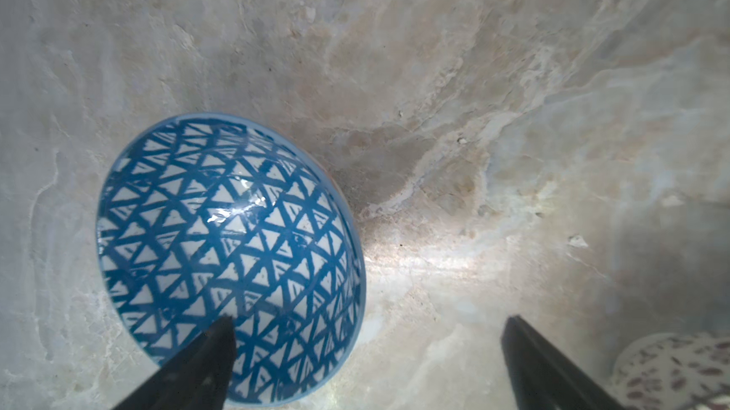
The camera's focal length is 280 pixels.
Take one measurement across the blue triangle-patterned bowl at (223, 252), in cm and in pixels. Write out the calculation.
Actual size ≈ 11.6 cm
Opposite edges: (101, 191), (362, 321)
Size in the image = √((362 − 101)² + (321 − 191)²) = 292 px
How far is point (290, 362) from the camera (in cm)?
13.0
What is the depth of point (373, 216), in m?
0.158
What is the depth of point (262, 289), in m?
0.159
